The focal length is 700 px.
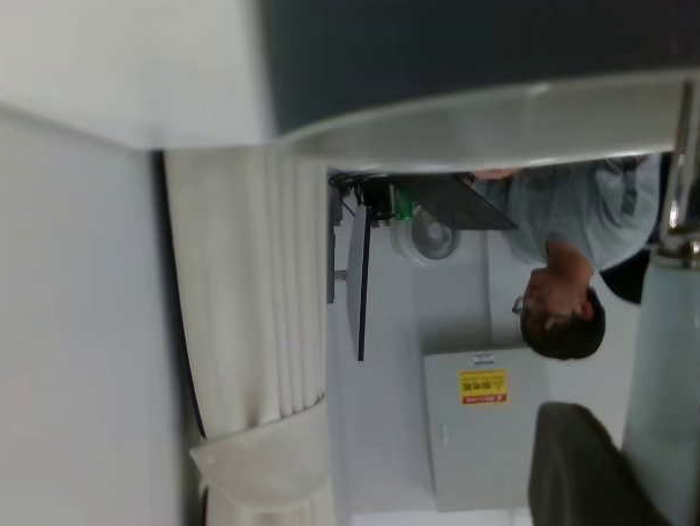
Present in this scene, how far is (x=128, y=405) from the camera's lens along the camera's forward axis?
2.294 ft

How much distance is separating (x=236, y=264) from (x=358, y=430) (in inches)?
112.64

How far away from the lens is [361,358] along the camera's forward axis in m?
1.806

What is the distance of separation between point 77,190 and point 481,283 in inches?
114.89

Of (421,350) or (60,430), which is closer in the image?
(60,430)

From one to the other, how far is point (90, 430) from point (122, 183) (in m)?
0.241

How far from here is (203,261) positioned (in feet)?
2.622

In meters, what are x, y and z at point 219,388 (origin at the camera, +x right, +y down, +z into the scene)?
(-0.154, 0.148, 0.828)

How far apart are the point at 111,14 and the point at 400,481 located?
3458 millimetres

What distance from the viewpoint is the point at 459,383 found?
3425 mm

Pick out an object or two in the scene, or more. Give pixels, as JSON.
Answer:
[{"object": "person", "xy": [577, 257]}]

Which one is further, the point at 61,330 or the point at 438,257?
the point at 438,257

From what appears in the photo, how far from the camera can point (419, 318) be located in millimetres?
3431

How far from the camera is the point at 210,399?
835 millimetres

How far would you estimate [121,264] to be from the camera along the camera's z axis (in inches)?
27.28

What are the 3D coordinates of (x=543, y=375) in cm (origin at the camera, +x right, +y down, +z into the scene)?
(92.3, 53.7, 337.2)

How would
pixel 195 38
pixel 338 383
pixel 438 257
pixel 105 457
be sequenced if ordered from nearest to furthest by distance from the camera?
pixel 195 38, pixel 105 457, pixel 438 257, pixel 338 383

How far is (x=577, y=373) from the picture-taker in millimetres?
3352
